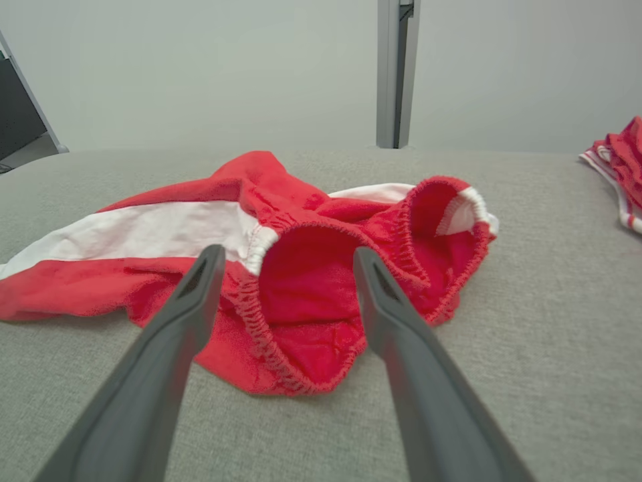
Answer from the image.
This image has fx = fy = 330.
The spot at pixel <314, 358>: less than 400 millimetres from camera? (yes/no) Yes
Of the shorts located at <146, 231> and the open waistband located at <300, 287>, which has the smaller depth? open waistband
camera to the spot at pixel <531, 225> distance pls
[millimetres] Digits only. 252
